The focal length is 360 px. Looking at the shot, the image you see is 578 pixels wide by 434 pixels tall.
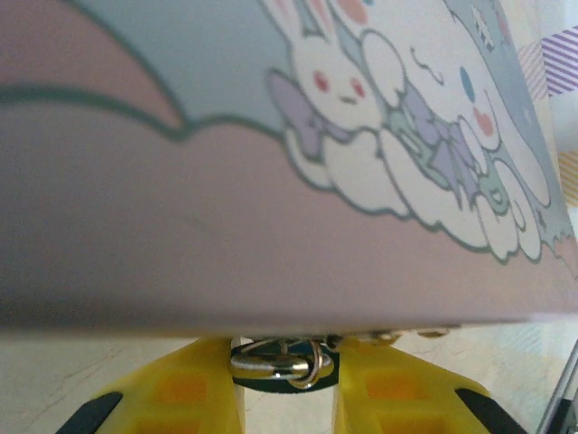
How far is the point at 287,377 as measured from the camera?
74 mm

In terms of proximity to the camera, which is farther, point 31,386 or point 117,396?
point 31,386

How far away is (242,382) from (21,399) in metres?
0.062

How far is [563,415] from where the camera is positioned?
1.338 feet

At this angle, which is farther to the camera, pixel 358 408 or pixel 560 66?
pixel 560 66

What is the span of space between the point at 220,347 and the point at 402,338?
0.160 meters

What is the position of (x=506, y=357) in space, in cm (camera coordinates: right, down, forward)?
(19.9, 12.5, 31.4)

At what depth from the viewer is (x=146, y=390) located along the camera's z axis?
6.4 centimetres

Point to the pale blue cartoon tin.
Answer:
[271, 136]

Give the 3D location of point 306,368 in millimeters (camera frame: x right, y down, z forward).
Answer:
(5, 32, 75)

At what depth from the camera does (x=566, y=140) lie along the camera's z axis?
0.542 metres

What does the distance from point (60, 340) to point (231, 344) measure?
0.173ft

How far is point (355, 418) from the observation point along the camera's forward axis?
6.2 cm

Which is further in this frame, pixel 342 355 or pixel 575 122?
pixel 575 122

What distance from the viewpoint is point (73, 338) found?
0.100 m

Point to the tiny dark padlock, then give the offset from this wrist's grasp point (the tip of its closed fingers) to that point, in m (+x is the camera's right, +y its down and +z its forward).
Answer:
(271, 382), offset (-0.004, 0.001, -0.015)

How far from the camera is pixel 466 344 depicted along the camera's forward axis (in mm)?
263

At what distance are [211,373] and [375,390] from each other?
3.1 cm

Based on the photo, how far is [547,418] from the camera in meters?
0.385
